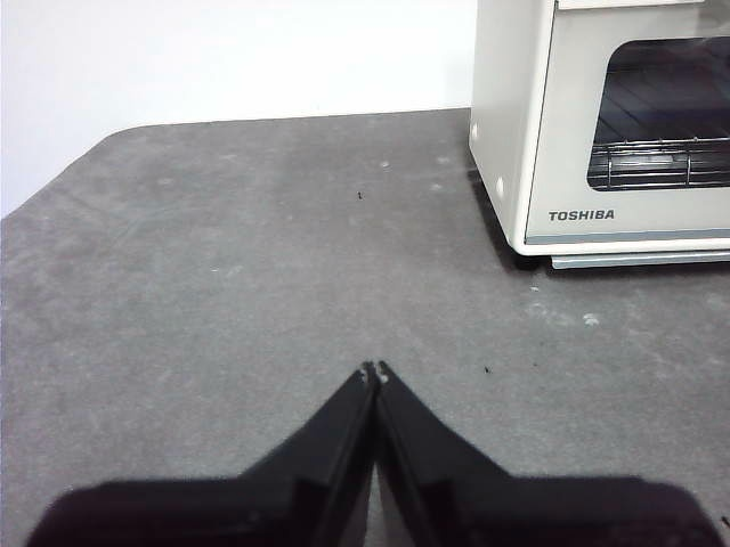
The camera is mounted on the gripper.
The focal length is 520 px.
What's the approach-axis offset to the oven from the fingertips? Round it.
22 cm
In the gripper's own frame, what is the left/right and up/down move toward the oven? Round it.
right 14 cm; up 4 cm
